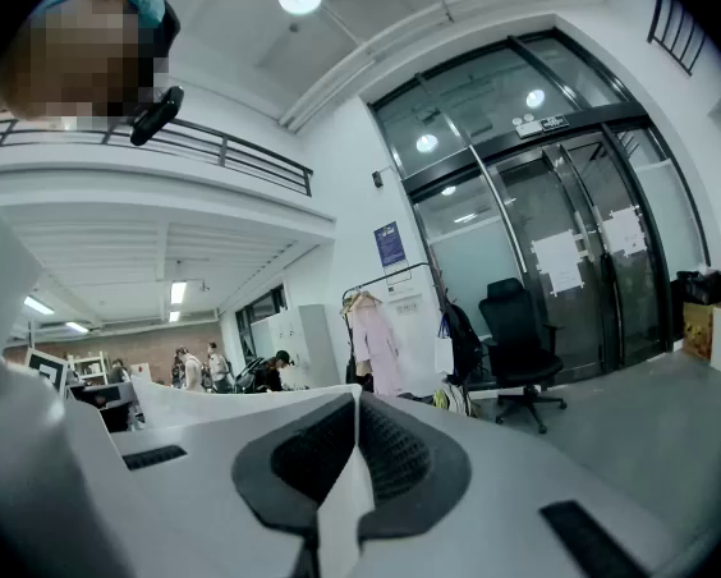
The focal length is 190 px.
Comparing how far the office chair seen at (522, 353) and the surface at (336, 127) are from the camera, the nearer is the office chair seen at (522, 353).
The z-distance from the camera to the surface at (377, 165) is 2.22 m.
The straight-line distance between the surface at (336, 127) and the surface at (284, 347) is 3.57 m.
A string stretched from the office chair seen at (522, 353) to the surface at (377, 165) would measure 2.67 m.
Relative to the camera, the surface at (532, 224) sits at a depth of 1.58 m.
